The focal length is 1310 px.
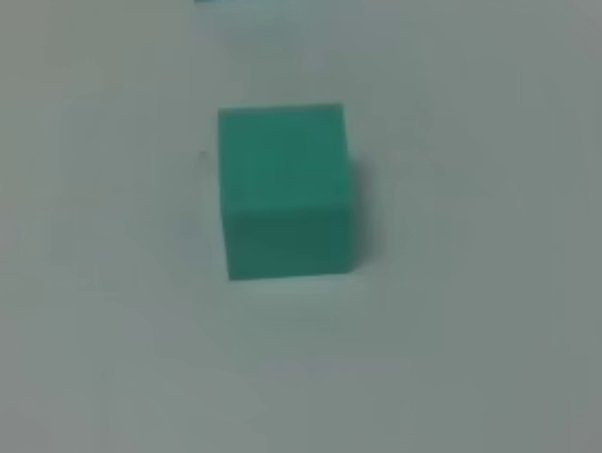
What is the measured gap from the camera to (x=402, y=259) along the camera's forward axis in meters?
0.432

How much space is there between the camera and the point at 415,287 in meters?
0.425

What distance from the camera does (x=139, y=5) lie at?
50.4 centimetres

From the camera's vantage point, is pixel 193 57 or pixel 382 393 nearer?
pixel 382 393

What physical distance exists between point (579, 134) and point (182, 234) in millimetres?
145

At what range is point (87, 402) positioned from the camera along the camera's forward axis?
1.310ft

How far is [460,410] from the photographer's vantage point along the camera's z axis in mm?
399

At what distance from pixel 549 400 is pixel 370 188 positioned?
0.314 feet

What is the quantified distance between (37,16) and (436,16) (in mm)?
153

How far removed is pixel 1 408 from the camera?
0.398m

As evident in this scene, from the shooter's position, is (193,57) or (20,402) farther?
(193,57)

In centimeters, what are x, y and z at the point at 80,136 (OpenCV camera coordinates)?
(-7.8, -3.2, 46.3)

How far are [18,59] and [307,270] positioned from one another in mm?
145

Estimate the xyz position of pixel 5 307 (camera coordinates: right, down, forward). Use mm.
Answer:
(-95, 26, 420)

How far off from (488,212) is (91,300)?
135mm

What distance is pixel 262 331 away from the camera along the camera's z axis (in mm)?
415

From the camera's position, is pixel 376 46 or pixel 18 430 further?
pixel 376 46

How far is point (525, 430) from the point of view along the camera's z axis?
0.396 m

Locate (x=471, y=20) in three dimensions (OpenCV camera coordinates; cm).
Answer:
(6.5, -7.8, 50.0)

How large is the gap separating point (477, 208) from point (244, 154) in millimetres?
87

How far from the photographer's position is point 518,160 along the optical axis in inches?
18.02
